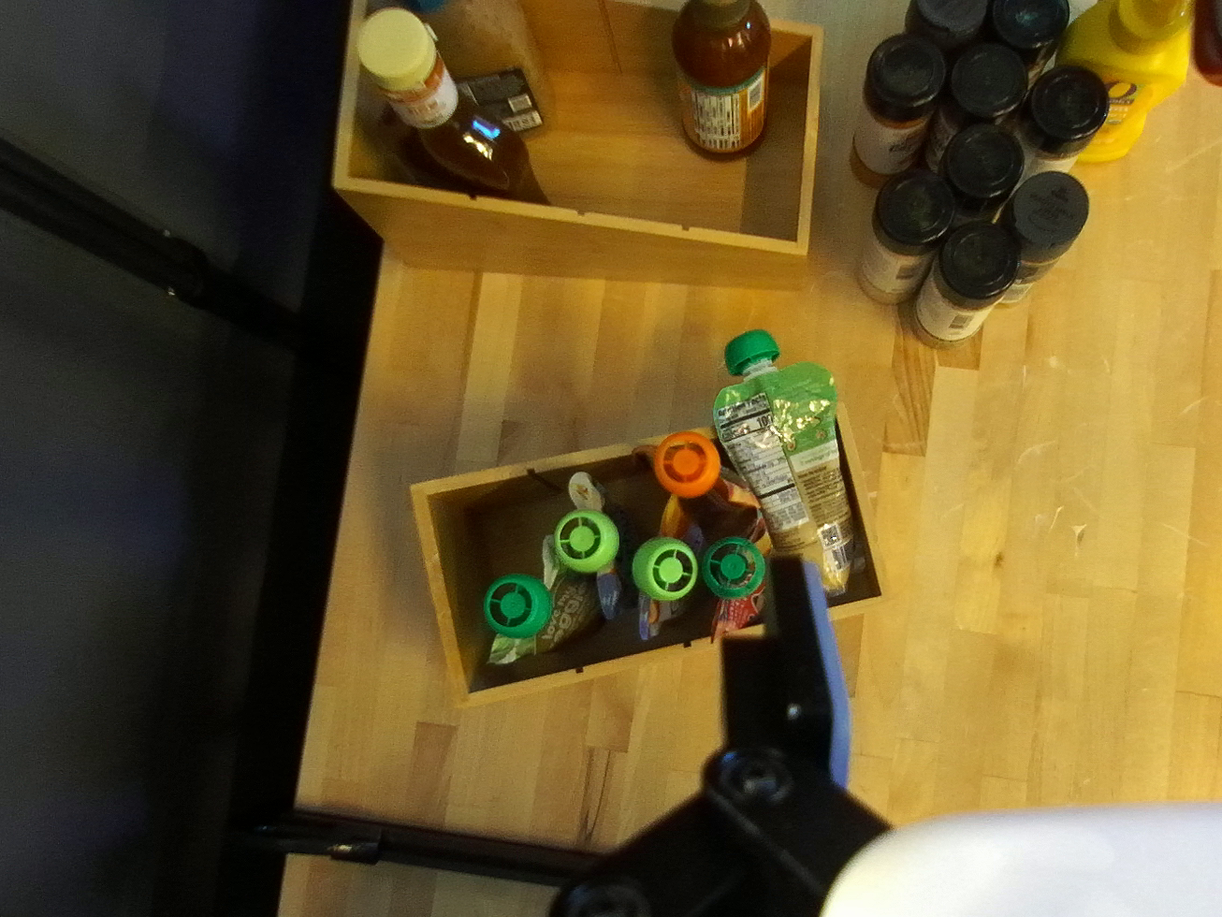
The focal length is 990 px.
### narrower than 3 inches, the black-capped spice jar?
Yep

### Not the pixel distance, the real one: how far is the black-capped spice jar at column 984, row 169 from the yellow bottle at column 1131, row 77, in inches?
3.9

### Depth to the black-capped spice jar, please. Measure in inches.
21.7

